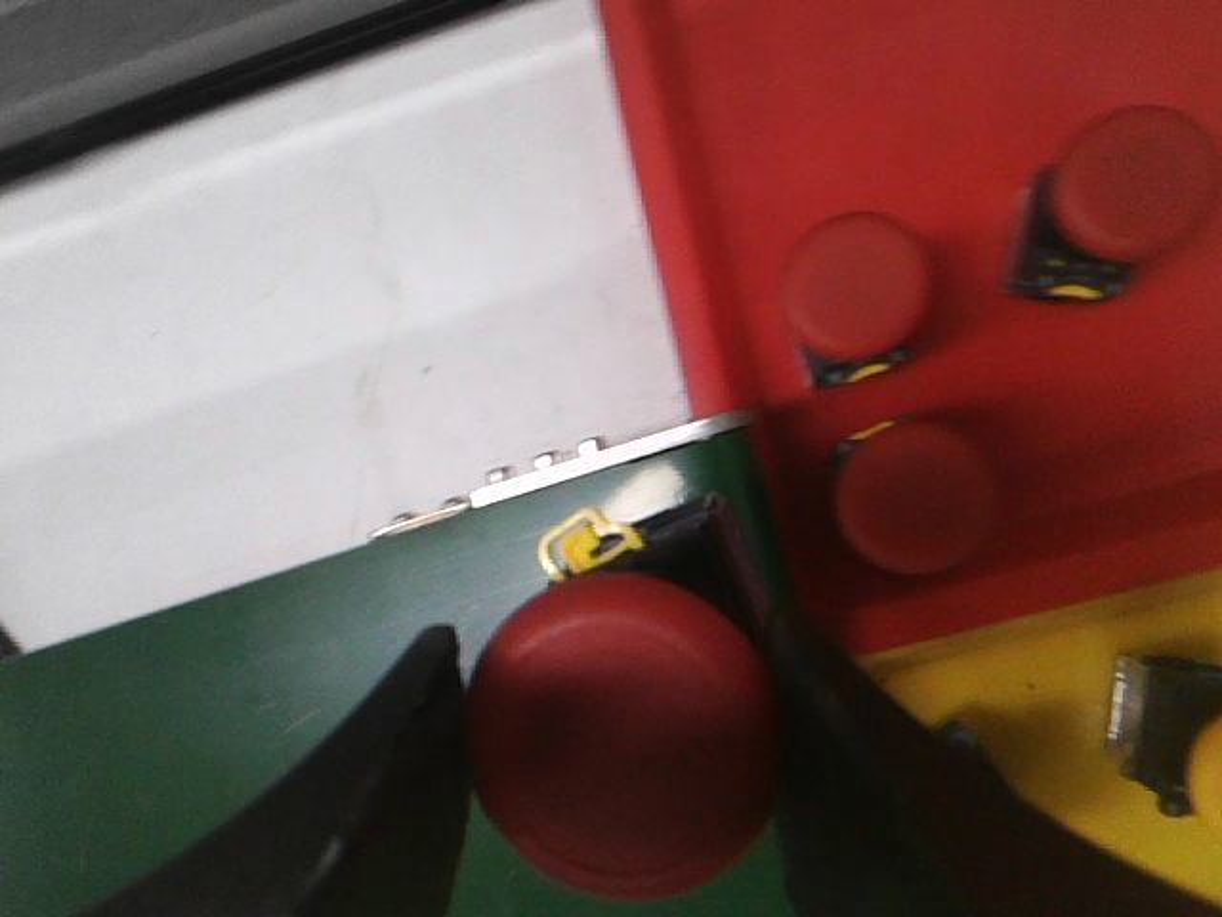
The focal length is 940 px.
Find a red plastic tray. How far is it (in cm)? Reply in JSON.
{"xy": [783, 115], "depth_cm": 32.2}
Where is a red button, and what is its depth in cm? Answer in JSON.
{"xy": [1135, 180], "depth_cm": 23.0}
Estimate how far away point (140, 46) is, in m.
0.300
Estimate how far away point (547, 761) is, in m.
0.106
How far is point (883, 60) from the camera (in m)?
0.317
